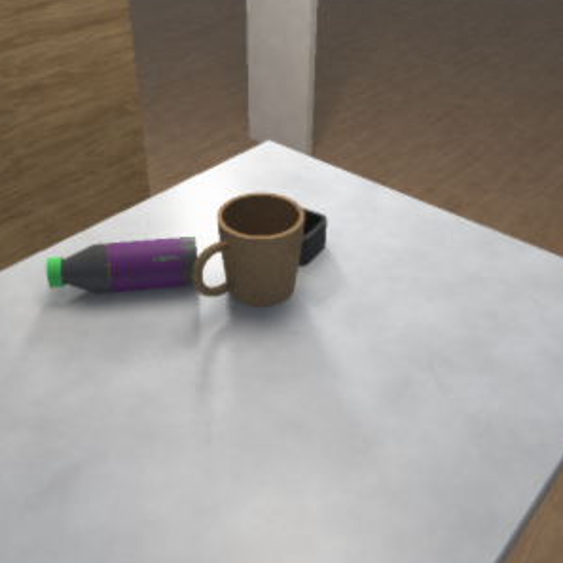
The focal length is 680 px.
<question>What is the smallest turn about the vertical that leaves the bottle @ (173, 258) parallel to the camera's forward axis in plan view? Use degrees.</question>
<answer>around 80 deg</answer>
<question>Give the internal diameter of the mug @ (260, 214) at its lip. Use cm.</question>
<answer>around 8 cm</answer>
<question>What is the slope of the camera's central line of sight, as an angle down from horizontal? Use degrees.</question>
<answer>around 38 deg</answer>
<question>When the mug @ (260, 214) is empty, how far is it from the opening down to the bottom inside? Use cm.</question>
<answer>around 8 cm</answer>
